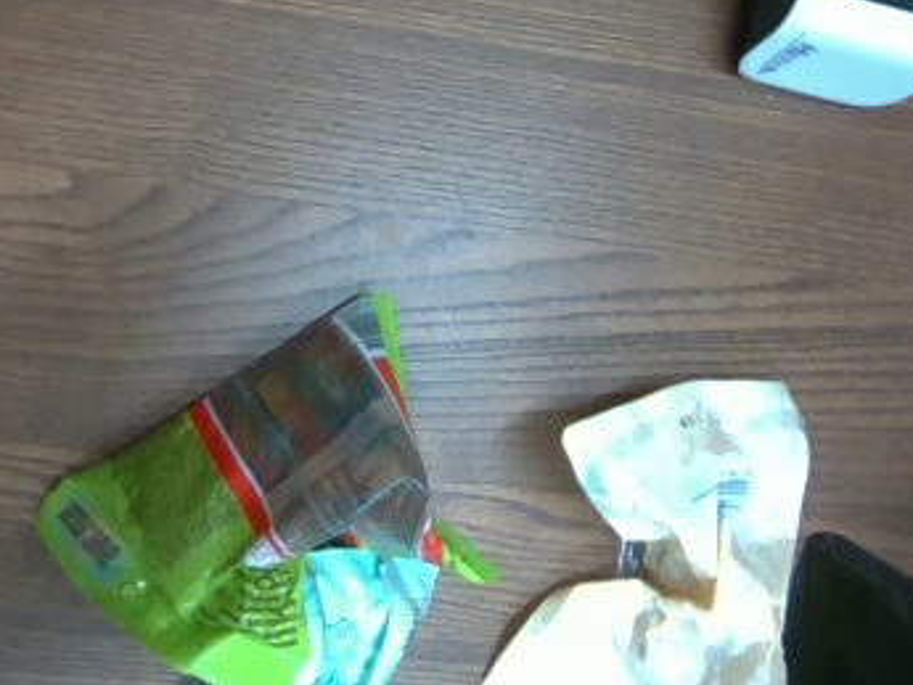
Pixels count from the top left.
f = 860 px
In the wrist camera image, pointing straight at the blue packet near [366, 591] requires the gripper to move down.
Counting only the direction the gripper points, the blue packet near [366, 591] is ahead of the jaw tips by 18.4 centimetres.
